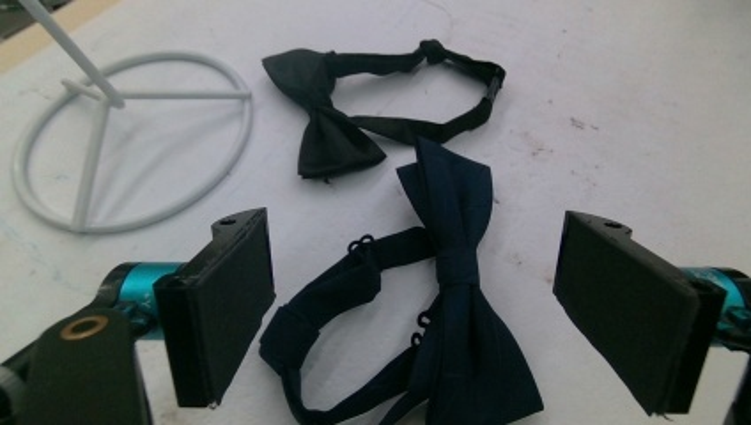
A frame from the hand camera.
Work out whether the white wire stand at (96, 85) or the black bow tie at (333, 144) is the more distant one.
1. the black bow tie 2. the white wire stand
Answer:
2. the white wire stand
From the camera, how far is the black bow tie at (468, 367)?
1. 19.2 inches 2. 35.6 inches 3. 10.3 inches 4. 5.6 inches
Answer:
4. 5.6 inches
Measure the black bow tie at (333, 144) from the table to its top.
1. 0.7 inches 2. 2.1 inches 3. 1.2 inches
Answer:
1. 0.7 inches
